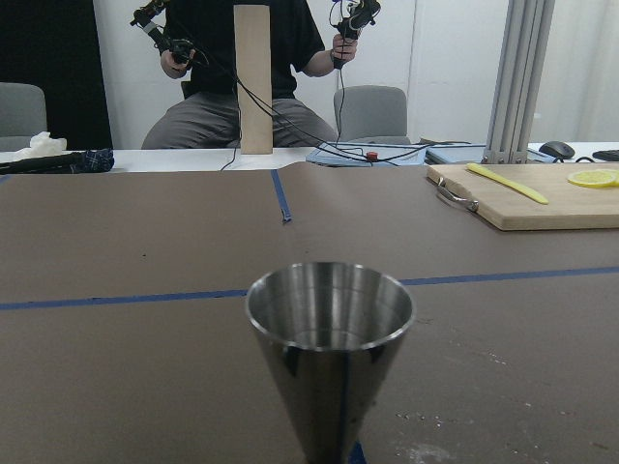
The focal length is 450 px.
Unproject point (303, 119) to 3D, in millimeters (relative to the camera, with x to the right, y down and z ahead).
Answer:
(-23, -391, 1525)

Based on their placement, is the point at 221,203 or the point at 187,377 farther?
the point at 221,203

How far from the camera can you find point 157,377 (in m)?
0.27

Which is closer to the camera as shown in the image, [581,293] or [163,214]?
[581,293]

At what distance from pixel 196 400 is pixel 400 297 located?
0.548ft

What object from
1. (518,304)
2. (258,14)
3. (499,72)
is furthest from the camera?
(258,14)

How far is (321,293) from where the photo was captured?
0.491 feet

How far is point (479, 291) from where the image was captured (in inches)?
14.65

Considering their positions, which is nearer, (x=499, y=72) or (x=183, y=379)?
(x=183, y=379)

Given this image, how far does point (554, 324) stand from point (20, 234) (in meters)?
0.51

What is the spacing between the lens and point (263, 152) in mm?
1325

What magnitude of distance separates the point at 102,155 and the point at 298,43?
2.902ft

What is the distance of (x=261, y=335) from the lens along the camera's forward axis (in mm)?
120

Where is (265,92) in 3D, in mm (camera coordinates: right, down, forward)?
(-126, -402, 1272)

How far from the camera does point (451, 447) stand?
225mm

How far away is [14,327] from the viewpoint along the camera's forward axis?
0.32 meters

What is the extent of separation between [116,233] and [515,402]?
15.92 inches

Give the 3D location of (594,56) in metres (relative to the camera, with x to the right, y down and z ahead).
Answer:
(1.543, -0.967, 2.427)

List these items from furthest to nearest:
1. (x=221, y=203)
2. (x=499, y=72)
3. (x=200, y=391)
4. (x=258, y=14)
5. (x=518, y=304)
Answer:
(x=258, y=14) > (x=499, y=72) > (x=221, y=203) > (x=518, y=304) > (x=200, y=391)

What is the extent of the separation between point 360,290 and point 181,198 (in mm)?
489

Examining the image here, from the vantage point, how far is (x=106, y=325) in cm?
32.2

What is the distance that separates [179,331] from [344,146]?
41.33 inches

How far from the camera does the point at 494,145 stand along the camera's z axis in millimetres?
744
